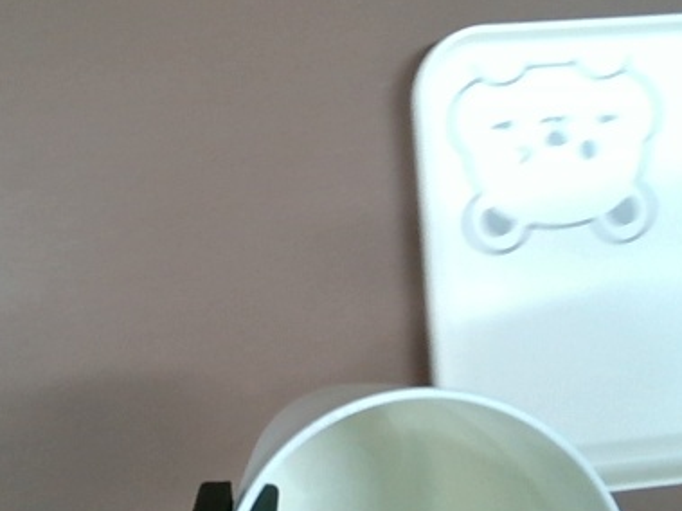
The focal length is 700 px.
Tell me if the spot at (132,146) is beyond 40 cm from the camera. No
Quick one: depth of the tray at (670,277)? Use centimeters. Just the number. 35.2
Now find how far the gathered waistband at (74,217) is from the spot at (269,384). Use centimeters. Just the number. Can't see any gathered waistband
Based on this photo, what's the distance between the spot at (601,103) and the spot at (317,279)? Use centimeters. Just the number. 15.9
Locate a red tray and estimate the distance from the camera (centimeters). No red tray in view
